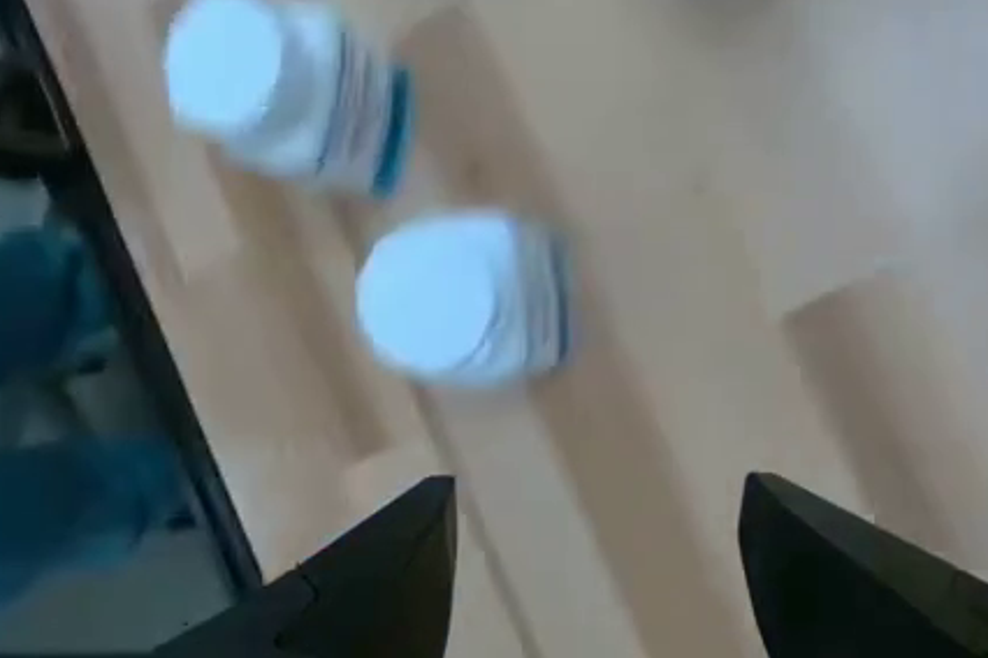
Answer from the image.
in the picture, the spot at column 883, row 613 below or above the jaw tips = Below
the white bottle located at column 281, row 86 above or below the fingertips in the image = Above
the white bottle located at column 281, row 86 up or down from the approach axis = Up
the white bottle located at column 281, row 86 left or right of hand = Left
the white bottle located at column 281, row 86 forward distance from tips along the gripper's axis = 13 centimetres
